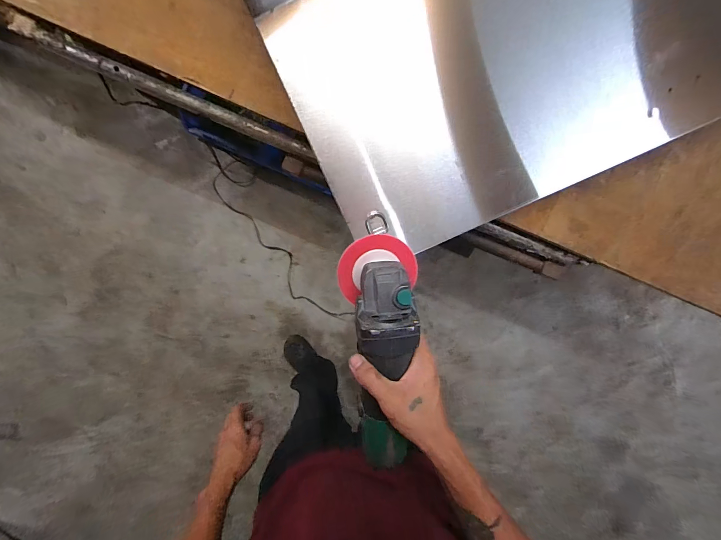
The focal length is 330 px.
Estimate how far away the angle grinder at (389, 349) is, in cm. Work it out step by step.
Edge pixels: (377, 232), (388, 467)
Physical span ≈ 27.1 cm
Apparent span = √((388 − 377)² + (467 − 232)²) = 235 px
Depth = focal length × physical span ÷ apparent span = 330 × 27.1 ÷ 235 = 38.1 cm
